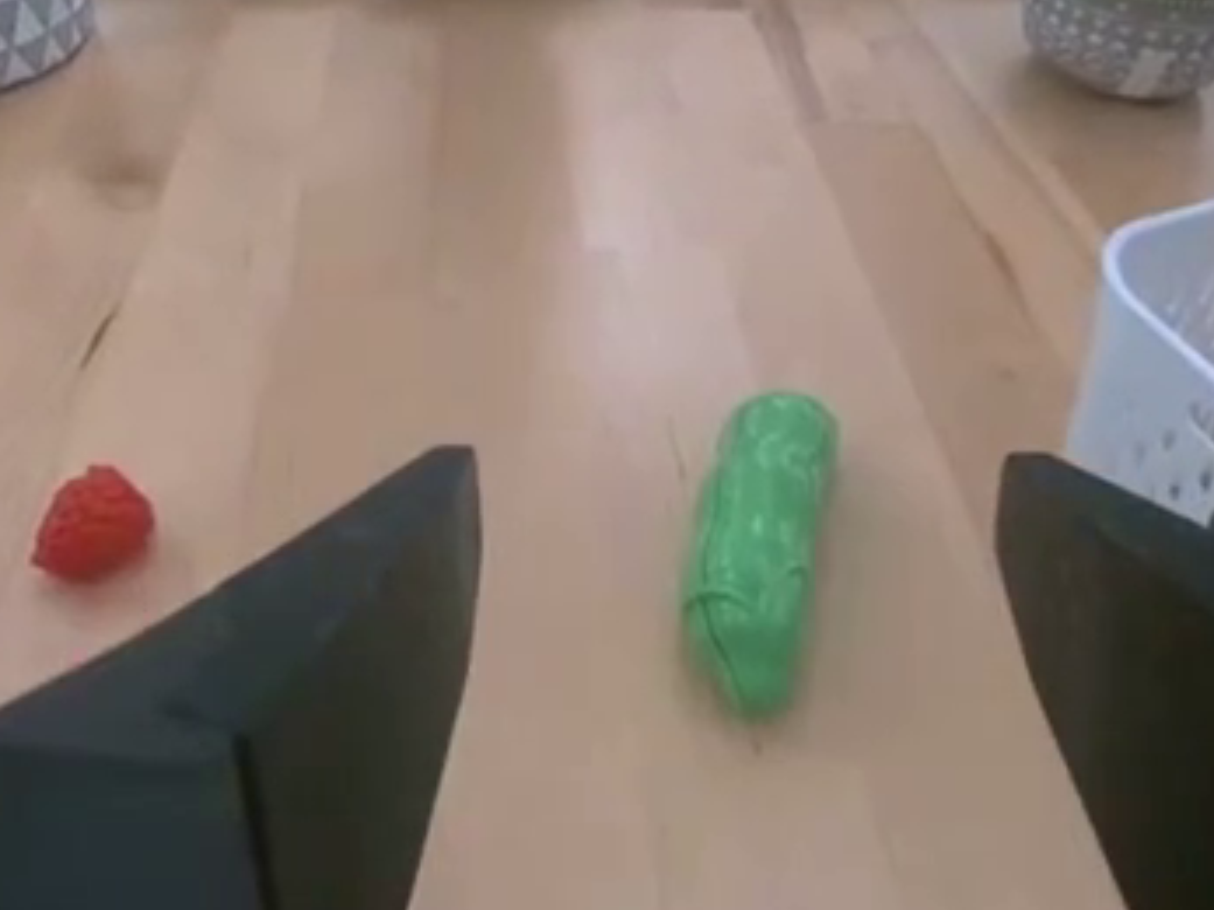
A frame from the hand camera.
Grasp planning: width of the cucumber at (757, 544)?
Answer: 2.9 cm
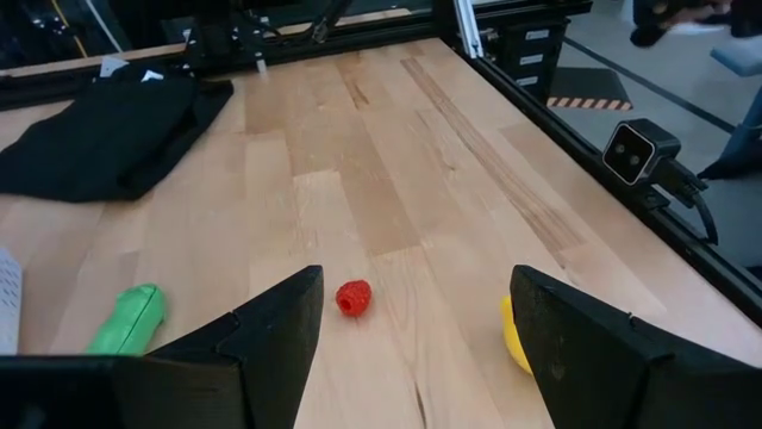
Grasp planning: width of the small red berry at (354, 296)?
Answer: 2.5 cm
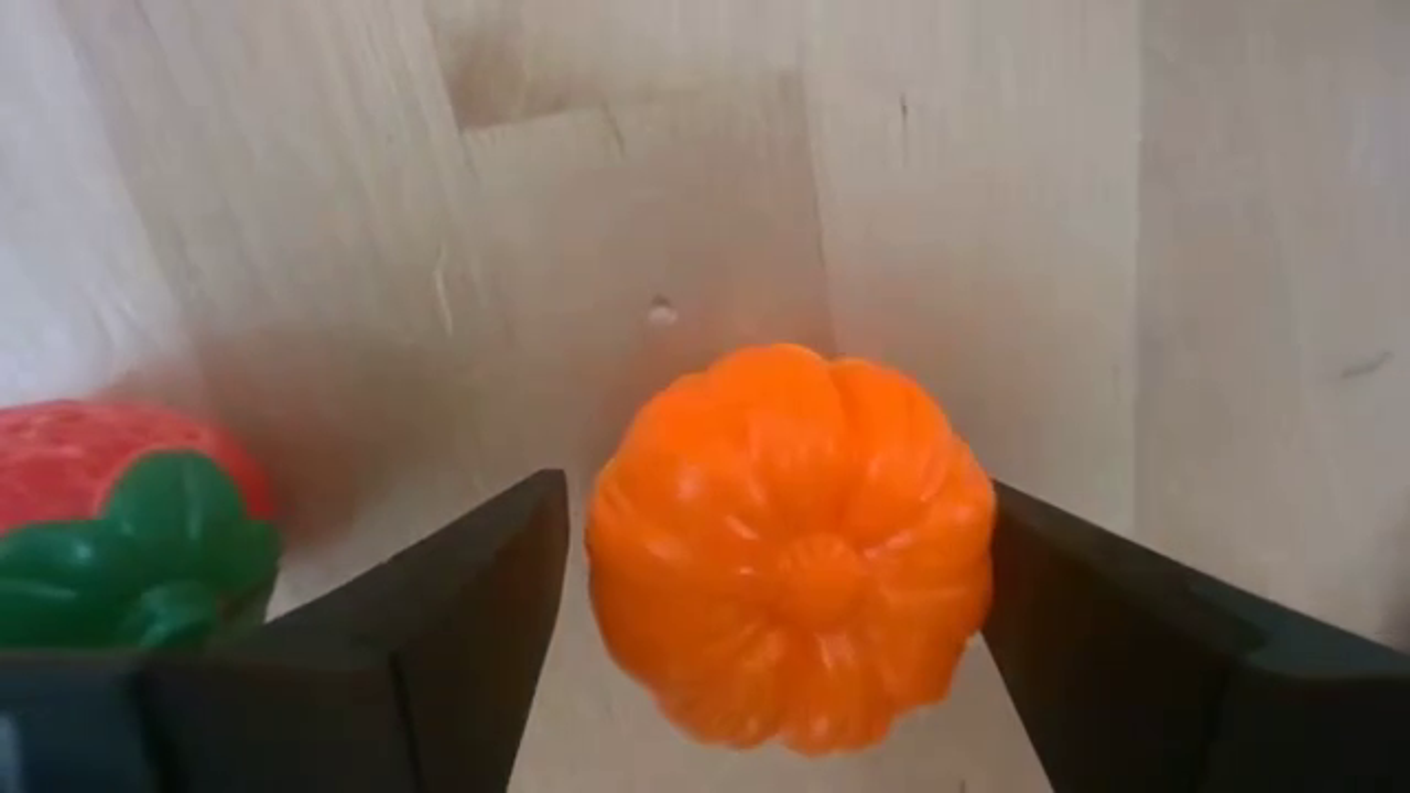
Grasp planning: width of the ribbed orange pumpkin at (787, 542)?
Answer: 5.1 cm
